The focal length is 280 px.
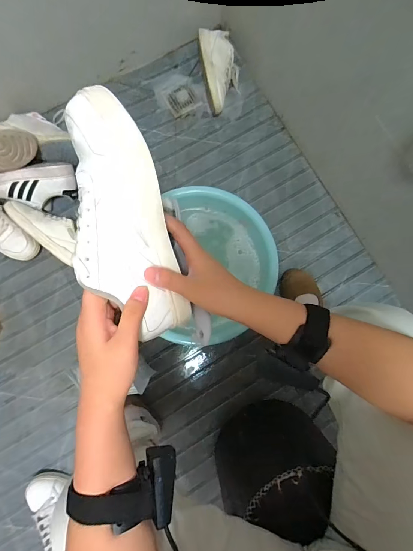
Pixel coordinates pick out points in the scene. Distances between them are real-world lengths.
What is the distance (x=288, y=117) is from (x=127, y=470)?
897 mm

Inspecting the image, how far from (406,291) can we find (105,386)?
782 mm

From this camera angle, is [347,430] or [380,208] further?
[380,208]

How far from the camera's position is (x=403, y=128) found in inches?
21.72

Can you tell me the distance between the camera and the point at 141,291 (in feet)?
0.932

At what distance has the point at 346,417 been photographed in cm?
40.2

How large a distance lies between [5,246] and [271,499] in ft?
2.669

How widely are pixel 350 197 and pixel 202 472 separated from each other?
0.827 m

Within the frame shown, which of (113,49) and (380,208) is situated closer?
(380,208)

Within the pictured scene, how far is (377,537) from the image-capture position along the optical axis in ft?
1.226

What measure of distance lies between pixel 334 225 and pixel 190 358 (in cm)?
55.5

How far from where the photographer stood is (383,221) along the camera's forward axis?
0.707 metres

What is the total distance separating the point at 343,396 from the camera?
1.317 ft

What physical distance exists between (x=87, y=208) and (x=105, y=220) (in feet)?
0.062

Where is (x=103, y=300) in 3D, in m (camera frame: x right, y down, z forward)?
(-0.099, 0.024, 0.275)

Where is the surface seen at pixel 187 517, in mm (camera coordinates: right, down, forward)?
(-24, 308, 362)

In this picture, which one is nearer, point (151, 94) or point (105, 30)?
point (105, 30)

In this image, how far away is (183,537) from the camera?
33.6cm

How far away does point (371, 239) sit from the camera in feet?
2.518

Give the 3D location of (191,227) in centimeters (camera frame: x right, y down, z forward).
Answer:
(-4.0, -12.6, 75.1)

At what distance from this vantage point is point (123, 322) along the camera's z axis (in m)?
0.270
